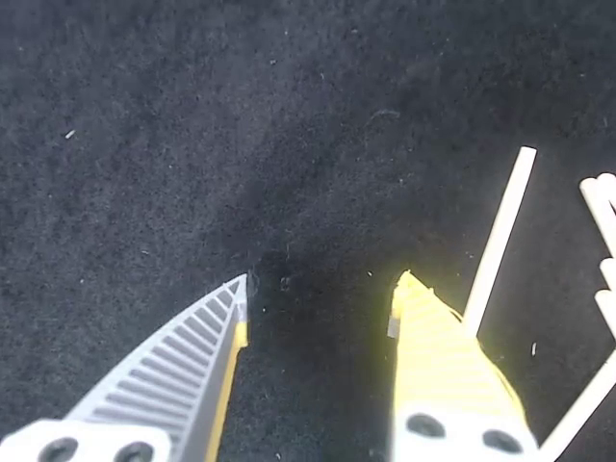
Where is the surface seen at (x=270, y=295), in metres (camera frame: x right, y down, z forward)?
(-0.009, 0.023, 0.142)

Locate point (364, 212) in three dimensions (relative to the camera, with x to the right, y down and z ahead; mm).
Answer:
(21, -4, 140)

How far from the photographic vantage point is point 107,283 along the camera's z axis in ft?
0.453

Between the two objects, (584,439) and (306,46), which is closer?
(306,46)

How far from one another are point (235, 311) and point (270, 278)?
3.4 centimetres

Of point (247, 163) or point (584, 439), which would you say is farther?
point (584, 439)

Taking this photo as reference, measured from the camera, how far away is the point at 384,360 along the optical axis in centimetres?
14.8

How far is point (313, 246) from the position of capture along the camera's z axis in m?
0.140

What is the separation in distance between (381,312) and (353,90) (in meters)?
0.072

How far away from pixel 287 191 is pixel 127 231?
5.1 centimetres

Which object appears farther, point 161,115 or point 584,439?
point 584,439

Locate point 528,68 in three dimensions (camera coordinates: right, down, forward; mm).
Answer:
(73, -49, 138)

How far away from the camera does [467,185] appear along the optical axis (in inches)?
5.56

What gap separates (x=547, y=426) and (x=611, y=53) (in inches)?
5.05

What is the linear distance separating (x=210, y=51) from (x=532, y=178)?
10.9 cm

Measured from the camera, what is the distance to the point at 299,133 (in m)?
0.135

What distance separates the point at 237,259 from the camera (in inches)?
5.49

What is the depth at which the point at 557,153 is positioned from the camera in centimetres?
14.2

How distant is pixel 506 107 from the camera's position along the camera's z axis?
0.139 m

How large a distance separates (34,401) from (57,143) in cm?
8.4

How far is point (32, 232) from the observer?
13.5cm
